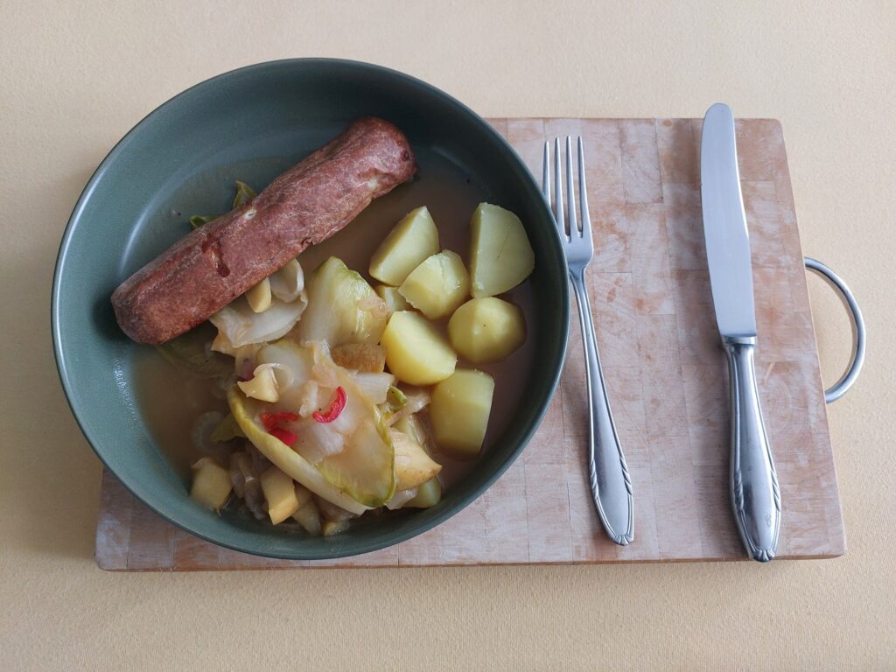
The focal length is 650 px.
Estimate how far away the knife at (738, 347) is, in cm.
32.8
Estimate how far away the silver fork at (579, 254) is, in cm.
32.1
